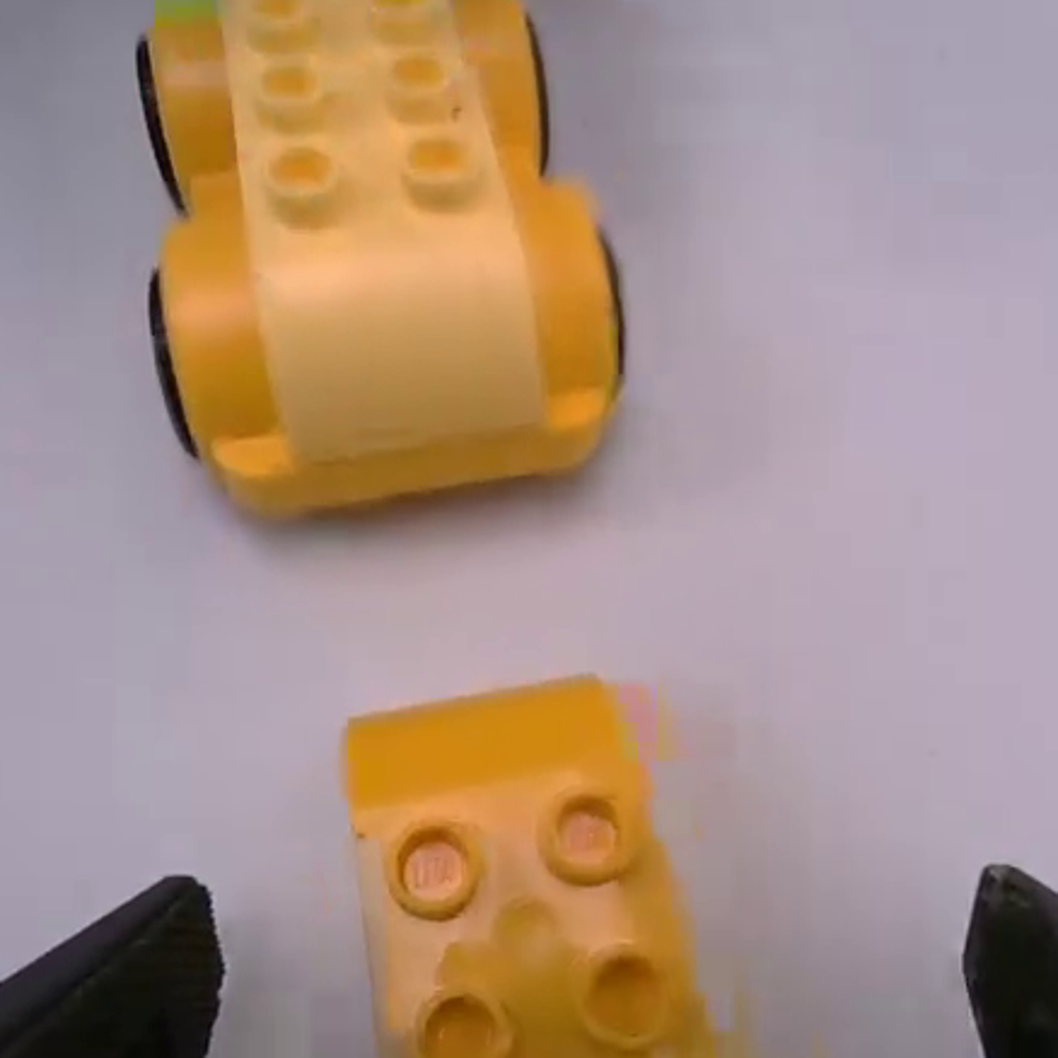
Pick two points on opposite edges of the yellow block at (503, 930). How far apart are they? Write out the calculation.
Real size: about 3.1 cm
Endpoints: (371, 947), (681, 908)
Size in the image = sqrt((681 - 371)^2 + (947 - 908)^2) = 312 px
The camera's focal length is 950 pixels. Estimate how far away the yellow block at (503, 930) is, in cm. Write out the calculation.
Distance = focal length * real size / size in the image = 950 * 3.1 / 312 = 9.4 cm
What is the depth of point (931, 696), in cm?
13.4
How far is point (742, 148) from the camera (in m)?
0.18
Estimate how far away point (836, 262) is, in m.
0.17
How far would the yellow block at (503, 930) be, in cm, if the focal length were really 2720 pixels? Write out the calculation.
Distance = focal length * real size / size in the image = 2720 * 3.1 / 312 = 27.0 cm
